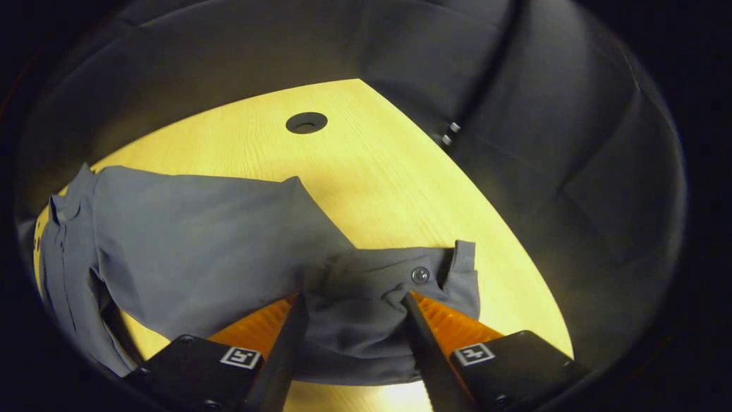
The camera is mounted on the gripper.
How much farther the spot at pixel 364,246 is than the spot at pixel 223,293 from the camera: forty-seven millimetres.
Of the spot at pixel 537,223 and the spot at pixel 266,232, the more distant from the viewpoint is the spot at pixel 537,223.
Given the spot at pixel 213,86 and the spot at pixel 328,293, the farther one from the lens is the spot at pixel 213,86.
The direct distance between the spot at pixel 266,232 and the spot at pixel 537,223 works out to six hundred thirty-six millimetres.
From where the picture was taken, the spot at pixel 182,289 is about one hundred twenty millimetres away.
